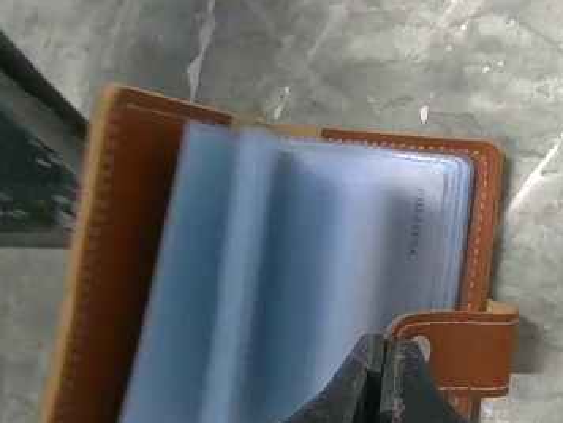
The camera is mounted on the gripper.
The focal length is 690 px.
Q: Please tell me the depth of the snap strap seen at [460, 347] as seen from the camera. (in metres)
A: I'd say 0.164 metres.
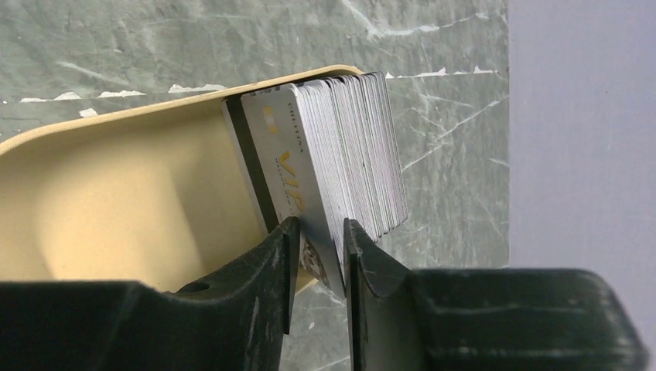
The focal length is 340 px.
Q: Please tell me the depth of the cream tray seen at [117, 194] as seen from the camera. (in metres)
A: I'd say 0.145 metres.
